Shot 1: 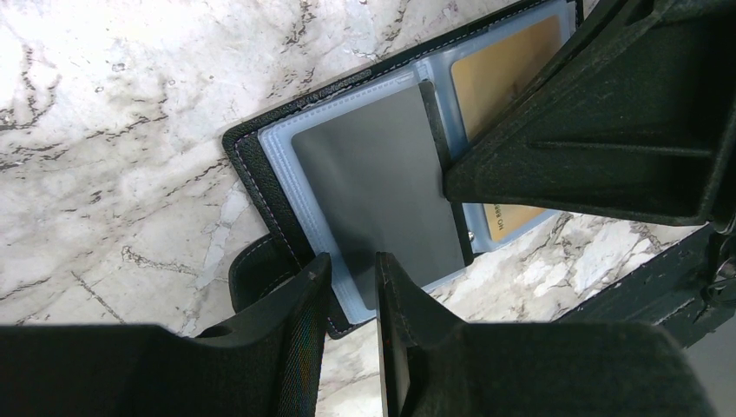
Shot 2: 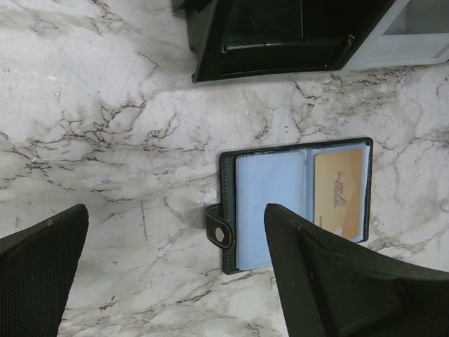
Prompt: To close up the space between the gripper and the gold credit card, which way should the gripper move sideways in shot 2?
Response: right

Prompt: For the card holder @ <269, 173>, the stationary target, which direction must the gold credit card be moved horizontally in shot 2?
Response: left

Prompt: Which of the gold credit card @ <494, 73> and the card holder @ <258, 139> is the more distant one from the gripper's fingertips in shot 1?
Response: the gold credit card

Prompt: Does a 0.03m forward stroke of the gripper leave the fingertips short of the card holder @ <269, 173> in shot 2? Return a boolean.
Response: true

